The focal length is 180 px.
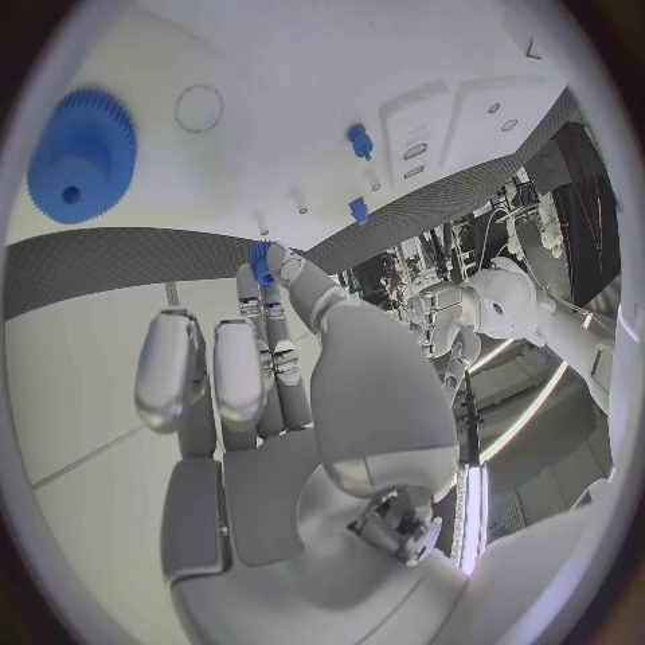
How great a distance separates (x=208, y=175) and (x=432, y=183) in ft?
0.972

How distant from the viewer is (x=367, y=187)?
18.9 cm

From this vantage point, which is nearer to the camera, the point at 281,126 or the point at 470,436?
the point at 281,126

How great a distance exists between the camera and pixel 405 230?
44.2cm

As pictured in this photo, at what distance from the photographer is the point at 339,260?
0.505 meters

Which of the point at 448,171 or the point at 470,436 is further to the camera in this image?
the point at 470,436

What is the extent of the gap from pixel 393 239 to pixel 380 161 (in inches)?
15.63

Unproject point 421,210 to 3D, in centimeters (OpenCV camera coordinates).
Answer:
(22.4, -19.4, 32.4)

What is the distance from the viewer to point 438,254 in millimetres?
641

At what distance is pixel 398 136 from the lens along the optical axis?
4.27 inches

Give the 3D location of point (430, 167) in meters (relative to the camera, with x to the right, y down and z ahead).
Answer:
(0.136, -0.149, 0.162)

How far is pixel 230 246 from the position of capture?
0.672 feet

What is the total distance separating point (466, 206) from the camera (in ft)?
1.201

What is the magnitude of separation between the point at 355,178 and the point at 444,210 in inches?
14.01

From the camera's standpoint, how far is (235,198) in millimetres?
129

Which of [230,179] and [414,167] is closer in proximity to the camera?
[230,179]

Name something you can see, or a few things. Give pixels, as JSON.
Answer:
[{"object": "blue gear", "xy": [81, 155]}]

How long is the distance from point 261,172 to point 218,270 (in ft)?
0.580
